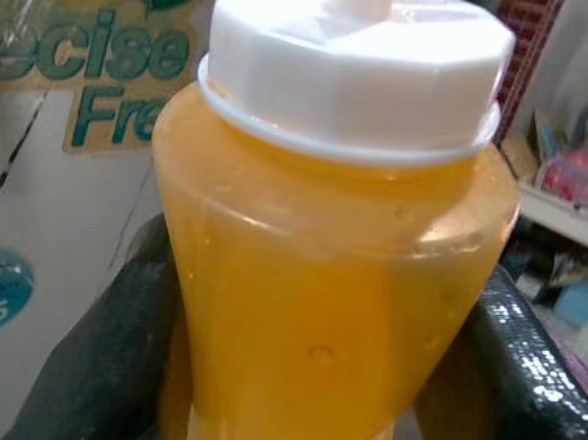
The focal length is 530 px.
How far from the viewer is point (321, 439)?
0.240ft

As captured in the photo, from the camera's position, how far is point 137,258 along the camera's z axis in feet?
0.22

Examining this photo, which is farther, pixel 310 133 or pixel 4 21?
pixel 4 21

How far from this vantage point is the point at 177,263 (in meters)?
0.06

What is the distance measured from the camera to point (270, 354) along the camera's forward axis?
6.2cm

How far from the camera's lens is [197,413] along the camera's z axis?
7.5cm

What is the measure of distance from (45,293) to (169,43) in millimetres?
181

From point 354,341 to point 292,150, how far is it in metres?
0.02

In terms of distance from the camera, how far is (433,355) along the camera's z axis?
0.219ft

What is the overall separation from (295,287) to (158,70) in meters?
0.29

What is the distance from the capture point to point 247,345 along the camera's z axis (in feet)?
0.20

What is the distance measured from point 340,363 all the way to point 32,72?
0.27 m

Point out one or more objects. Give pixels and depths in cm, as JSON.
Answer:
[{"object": "orange sauce bottle", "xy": [328, 294], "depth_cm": 5.7}]

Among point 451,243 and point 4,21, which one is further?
point 4,21

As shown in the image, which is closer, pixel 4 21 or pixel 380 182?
pixel 380 182

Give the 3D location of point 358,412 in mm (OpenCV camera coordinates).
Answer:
(8, 25, 70)

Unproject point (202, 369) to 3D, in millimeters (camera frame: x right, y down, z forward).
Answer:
(-12, 20, 68)

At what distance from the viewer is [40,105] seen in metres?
0.28
